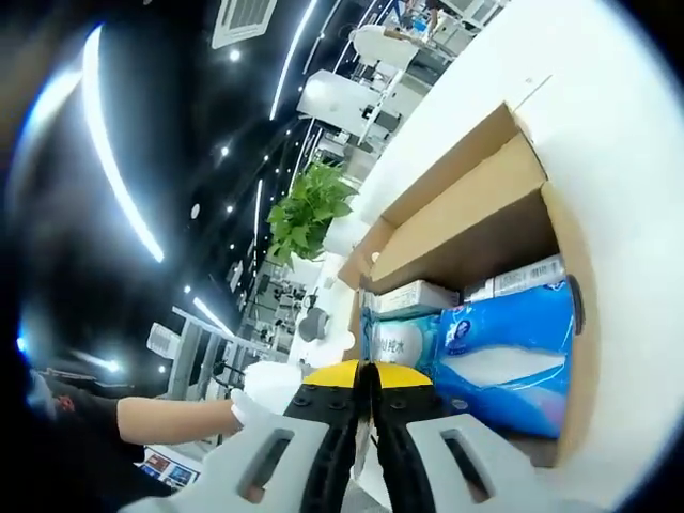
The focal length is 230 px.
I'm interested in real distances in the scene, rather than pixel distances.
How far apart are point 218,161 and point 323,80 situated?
129.24 inches

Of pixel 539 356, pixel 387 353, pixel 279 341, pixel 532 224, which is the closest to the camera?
pixel 539 356

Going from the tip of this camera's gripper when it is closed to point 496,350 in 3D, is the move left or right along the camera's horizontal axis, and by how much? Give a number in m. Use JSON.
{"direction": "right", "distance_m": 0.084}

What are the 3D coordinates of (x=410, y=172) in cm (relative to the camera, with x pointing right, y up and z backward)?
(13.9, 24.2, -57.0)

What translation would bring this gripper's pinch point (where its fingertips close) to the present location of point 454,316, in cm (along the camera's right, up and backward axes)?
(7.3, 0.6, -5.7)

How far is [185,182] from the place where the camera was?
205.1 cm

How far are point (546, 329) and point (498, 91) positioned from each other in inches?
17.20

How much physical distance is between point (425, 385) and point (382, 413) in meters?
0.025

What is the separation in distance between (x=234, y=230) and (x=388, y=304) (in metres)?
4.739

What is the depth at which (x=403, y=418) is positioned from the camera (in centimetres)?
6.4

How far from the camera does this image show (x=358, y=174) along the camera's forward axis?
4.841 metres

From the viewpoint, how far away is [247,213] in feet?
14.602

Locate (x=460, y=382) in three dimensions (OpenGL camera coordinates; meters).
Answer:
(0.076, -0.091, -0.140)

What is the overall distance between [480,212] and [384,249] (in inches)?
9.00

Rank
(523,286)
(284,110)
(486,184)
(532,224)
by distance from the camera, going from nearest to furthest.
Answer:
1. (532,224)
2. (523,286)
3. (486,184)
4. (284,110)

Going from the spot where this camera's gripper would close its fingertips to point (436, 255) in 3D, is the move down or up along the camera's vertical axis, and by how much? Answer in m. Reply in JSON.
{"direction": "up", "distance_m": 0.060}

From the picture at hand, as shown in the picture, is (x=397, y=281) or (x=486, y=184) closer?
(x=486, y=184)

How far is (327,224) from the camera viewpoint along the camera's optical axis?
670 mm

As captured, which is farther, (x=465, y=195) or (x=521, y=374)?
(x=465, y=195)

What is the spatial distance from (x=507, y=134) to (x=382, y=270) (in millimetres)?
241

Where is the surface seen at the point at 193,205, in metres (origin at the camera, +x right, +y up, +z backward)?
(-2.308, 0.777, -2.442)

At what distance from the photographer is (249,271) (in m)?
5.487

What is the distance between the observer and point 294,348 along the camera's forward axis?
1319mm

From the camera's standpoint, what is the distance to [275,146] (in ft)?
14.215

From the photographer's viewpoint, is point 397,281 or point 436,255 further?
point 397,281

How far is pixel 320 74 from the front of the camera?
382.8cm

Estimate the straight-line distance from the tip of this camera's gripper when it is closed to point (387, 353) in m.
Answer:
0.129
